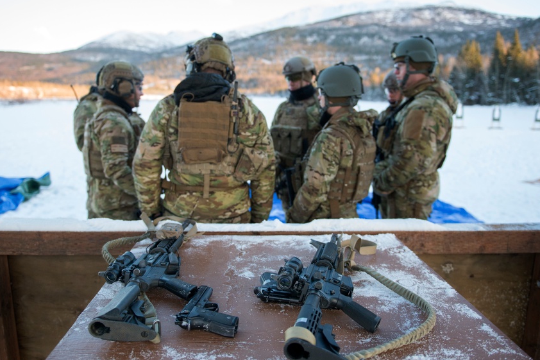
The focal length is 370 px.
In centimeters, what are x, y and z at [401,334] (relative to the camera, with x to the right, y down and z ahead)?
(40, 47, 114)

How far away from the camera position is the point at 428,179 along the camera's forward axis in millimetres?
3515

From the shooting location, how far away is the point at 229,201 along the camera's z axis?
9.73ft

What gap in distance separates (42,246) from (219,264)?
3.16 ft

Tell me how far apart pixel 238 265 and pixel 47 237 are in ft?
3.33

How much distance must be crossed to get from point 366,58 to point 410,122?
3984 centimetres

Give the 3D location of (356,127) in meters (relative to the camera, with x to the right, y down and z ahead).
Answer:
(0.68, -0.41, 2.92)

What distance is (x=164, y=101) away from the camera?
2768 mm

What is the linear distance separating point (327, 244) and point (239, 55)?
36.9 meters

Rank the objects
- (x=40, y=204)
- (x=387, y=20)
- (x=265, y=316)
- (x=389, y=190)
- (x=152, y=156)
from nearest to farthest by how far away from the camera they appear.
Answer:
1. (x=265, y=316)
2. (x=152, y=156)
3. (x=389, y=190)
4. (x=40, y=204)
5. (x=387, y=20)

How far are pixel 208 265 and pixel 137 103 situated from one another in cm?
274

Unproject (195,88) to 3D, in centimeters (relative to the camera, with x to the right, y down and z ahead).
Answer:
(-53, -65, 267)

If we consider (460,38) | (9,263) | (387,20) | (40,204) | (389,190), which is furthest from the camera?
(387,20)

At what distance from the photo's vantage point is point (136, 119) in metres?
3.82

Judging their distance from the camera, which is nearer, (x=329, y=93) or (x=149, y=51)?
(x=329, y=93)

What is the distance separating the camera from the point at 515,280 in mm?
2128

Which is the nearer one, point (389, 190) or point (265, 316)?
point (265, 316)

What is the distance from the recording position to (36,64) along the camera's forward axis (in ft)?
91.6

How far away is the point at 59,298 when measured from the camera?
198cm

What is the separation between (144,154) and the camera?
9.20 feet

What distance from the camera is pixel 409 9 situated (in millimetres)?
70425

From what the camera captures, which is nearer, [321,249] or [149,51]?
[321,249]

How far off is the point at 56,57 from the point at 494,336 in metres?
35.6
